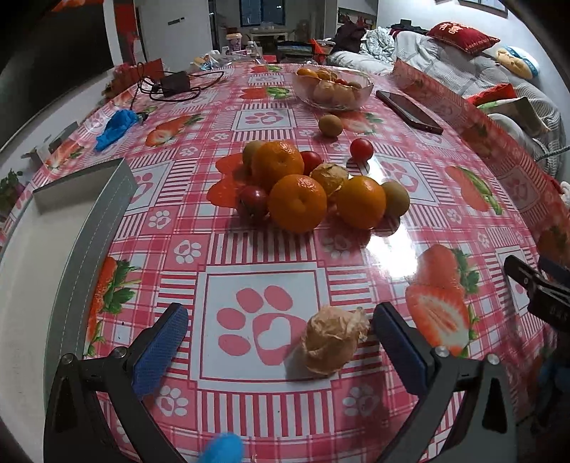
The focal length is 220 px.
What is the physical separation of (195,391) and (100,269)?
113mm

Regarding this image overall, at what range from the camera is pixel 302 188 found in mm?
121

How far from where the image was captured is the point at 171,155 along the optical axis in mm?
202

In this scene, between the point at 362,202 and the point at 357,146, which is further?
the point at 357,146

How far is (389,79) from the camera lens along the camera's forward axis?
44.8cm

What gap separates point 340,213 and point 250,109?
23.1 cm

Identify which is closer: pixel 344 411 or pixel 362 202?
pixel 344 411

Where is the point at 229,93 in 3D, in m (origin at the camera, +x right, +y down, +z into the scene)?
(-0.089, -0.269, 0.318)

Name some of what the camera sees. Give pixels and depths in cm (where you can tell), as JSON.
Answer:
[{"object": "black phone", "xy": [408, 110], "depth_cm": 28.2}, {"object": "worktop", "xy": [356, 249], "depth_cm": 13.4}, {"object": "clear glass bowl", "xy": [333, 87]}, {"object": "single brown fruit", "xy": [330, 125], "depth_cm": 20.3}, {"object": "lone red tomato", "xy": [362, 150], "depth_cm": 17.6}]

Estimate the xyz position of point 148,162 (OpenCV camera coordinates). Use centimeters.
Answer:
(-14.5, -8.9, 20.0)

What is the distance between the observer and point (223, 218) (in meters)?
0.150

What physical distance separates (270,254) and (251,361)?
64mm

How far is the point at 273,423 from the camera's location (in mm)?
78

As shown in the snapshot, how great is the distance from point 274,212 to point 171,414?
130 millimetres

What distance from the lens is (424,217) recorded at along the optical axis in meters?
0.150

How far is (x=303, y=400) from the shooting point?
85 mm

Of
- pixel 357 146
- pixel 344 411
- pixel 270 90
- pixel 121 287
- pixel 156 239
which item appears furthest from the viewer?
pixel 270 90

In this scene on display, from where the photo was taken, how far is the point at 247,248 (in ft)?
0.445
